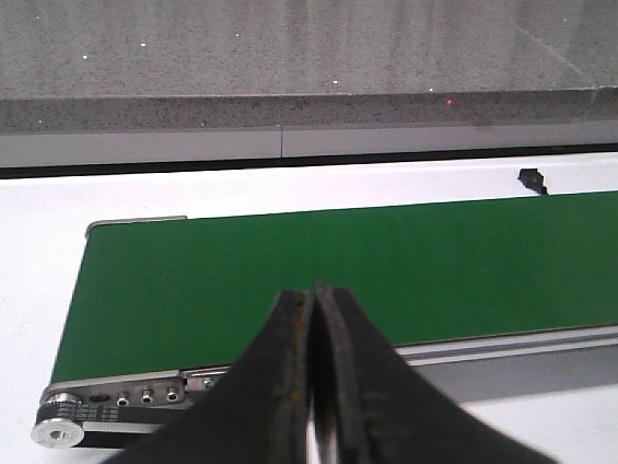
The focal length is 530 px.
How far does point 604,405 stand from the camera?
0.41m

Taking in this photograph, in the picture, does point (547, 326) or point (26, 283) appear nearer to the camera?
point (547, 326)

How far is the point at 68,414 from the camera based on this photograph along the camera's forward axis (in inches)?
12.12

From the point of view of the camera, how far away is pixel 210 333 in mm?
358

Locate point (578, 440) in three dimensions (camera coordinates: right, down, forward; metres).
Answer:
(0.187, 0.144, 0.383)

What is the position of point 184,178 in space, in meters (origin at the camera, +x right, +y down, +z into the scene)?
(-0.144, -0.061, 0.616)

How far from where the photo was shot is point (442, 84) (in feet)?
2.01

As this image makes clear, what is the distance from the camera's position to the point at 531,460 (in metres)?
0.06

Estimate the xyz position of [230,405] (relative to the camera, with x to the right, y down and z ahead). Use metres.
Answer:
(-0.010, 0.023, 0.073)

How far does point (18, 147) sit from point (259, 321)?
39.0cm

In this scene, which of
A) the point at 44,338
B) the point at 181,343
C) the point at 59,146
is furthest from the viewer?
the point at 59,146

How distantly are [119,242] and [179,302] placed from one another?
8.4cm

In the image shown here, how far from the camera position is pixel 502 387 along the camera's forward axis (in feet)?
1.36

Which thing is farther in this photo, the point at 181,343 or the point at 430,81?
the point at 430,81

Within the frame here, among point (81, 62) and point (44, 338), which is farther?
point (81, 62)

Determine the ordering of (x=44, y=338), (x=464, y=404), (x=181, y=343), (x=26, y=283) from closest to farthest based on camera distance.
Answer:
1. (x=181, y=343)
2. (x=464, y=404)
3. (x=44, y=338)
4. (x=26, y=283)

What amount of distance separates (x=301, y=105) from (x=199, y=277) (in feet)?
0.89

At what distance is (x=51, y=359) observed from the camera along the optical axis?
0.42 metres

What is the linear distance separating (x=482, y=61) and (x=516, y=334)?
424mm

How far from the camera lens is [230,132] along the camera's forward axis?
610mm

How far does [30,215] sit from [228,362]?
0.33 meters

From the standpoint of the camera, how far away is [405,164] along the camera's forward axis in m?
0.66

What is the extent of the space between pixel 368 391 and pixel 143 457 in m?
0.03
